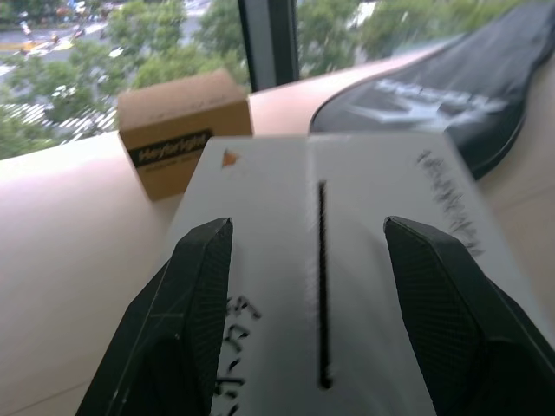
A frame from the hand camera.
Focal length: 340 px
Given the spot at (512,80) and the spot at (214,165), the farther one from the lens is the spot at (512,80).
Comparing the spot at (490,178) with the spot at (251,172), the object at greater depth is the spot at (490,178).
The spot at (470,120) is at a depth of 12.9 in.
